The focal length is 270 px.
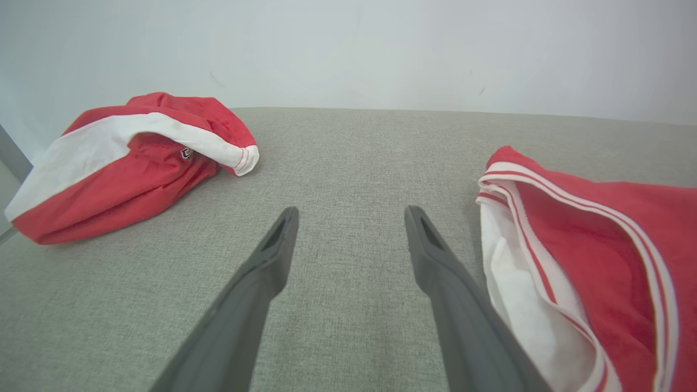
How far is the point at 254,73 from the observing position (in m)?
0.573

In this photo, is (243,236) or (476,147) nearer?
(243,236)

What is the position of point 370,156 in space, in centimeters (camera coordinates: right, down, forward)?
(2.3, -5.7, 29.4)

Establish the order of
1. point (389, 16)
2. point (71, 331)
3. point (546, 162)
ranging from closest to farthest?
point (71, 331) → point (546, 162) → point (389, 16)

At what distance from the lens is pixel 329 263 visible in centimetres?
19.5

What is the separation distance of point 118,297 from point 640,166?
508 mm

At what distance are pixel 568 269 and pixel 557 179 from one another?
6.3cm

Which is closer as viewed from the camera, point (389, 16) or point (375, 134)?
point (375, 134)

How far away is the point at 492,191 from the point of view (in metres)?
0.202

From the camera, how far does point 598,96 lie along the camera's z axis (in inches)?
21.59

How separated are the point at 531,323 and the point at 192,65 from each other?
729 mm

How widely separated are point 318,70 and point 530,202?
51.8 centimetres

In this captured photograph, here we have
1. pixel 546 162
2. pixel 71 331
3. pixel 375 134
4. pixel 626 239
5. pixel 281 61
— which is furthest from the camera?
pixel 281 61

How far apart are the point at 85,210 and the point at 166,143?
0.272 ft

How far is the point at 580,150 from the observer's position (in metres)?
0.303

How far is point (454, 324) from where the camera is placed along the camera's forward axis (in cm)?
6.6

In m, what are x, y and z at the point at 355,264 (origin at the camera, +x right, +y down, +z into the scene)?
(0.004, 0.042, 0.194)

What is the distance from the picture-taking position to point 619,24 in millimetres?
469

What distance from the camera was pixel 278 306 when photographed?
0.175 metres

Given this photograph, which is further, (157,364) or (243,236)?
(243,236)

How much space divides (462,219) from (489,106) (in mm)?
485

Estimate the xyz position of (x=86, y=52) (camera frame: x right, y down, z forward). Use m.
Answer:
(-0.603, -0.358, 0.560)

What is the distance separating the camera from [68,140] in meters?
0.203
